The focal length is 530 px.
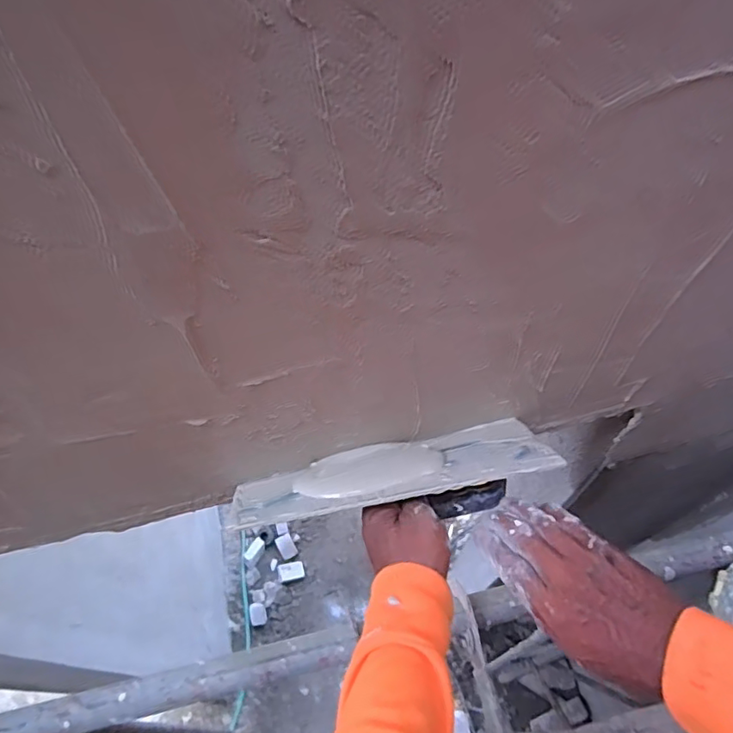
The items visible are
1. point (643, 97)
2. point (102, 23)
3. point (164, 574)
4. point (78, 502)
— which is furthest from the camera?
point (164, 574)

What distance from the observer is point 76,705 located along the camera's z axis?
611 millimetres

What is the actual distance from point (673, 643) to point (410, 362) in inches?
10.36

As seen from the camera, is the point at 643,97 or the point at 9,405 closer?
the point at 643,97

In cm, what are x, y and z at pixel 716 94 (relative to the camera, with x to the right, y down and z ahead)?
(18.1, -14.1, 27.6)

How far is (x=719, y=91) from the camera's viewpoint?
0.28 meters

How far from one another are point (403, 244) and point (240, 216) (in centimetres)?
9.4

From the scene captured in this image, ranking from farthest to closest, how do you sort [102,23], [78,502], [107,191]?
[78,502], [107,191], [102,23]

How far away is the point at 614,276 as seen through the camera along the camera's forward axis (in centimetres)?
38.0

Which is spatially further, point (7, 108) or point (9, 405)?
point (9, 405)

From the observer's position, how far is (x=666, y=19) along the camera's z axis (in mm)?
235

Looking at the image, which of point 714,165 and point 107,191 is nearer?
point 107,191

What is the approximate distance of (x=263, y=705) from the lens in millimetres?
2126

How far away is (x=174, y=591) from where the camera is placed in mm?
1639

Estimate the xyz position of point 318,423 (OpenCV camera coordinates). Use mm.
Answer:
(-40, 48, 446)

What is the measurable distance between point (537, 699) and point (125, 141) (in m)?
0.68

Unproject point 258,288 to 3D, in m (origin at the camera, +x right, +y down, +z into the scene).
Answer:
(-0.063, -0.045, 0.309)

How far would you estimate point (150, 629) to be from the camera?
1.41 metres

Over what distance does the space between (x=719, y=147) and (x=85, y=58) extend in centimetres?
32.3

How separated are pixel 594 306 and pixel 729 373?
0.29 metres

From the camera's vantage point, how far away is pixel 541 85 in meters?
0.25

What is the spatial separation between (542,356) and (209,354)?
10.65 inches

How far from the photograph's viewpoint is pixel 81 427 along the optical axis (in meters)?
0.37
